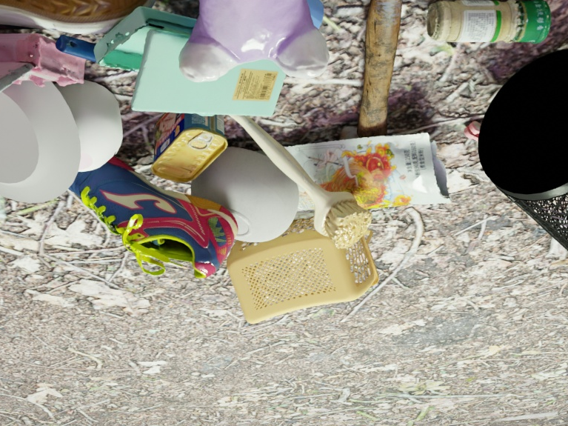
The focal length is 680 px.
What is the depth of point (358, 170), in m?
0.796
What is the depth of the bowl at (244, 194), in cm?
81.3
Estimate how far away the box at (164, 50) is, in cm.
59.7
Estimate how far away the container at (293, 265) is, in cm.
95.3
